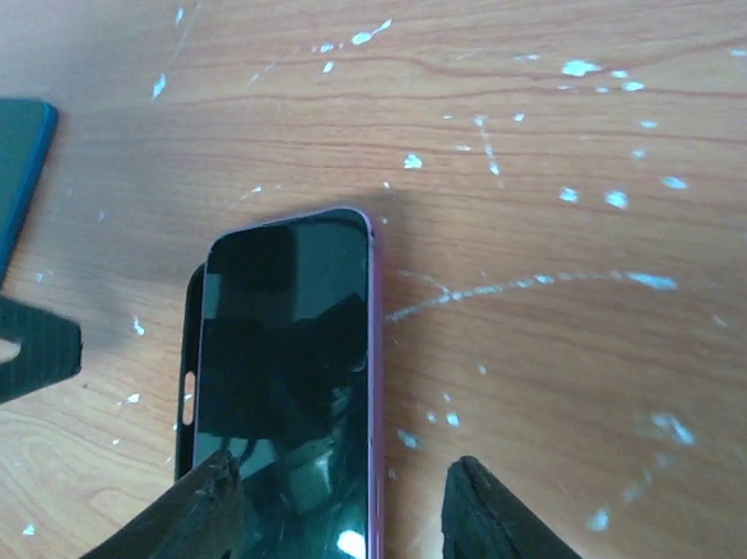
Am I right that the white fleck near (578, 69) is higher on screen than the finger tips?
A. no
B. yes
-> B. yes
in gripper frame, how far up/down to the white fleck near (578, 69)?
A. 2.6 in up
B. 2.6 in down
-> A. 2.6 in up
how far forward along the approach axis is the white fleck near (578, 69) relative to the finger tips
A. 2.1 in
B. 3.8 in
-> B. 3.8 in
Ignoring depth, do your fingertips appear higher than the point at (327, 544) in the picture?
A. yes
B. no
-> A. yes
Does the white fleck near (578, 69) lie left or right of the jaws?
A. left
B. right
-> B. right
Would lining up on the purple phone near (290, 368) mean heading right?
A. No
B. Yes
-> A. No
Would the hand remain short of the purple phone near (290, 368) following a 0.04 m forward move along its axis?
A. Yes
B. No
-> A. Yes
